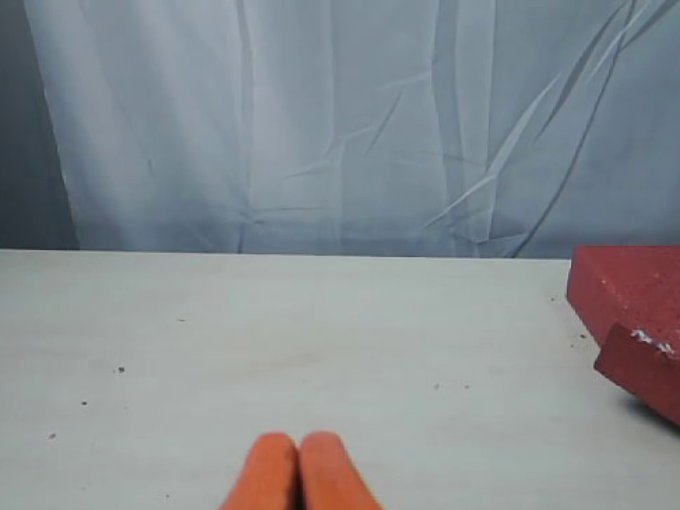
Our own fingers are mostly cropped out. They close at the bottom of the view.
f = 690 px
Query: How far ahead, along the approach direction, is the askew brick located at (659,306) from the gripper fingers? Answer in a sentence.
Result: The approach depth from the fingertips to the askew brick located at (659,306) is about 35.2cm.
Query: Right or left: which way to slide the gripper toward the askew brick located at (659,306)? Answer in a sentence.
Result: Measured against the claw, the askew brick located at (659,306) lies right.
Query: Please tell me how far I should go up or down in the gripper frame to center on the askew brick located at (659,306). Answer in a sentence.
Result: For the arm to point straight at the askew brick located at (659,306), its up/down shift in the tool frame is 10.0cm down.
